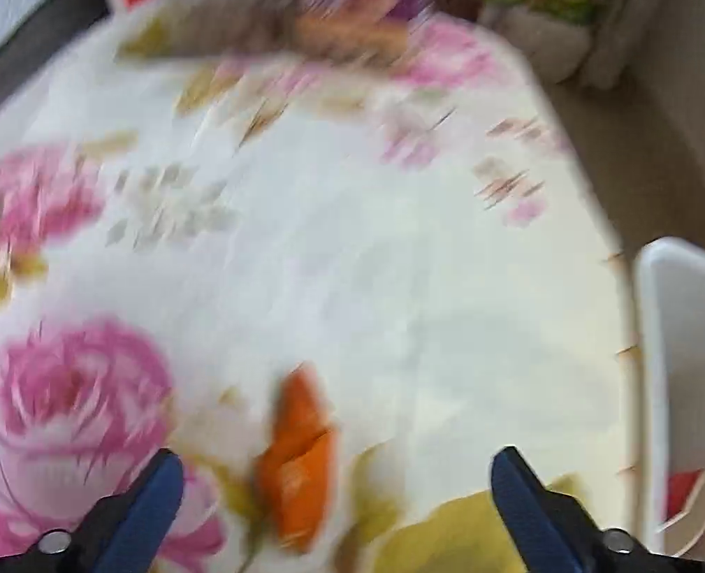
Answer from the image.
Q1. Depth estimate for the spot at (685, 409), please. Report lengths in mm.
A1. About 338 mm from the camera.

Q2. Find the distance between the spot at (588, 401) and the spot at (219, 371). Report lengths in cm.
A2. Around 17.2 cm, point to point.

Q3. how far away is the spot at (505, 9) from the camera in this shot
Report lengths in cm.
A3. Close to 65.3 cm.

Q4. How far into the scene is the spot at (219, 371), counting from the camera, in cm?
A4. Looks like 17.9 cm.

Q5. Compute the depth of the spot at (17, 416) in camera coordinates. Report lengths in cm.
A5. Roughly 15.9 cm.

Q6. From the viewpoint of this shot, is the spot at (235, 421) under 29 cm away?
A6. yes

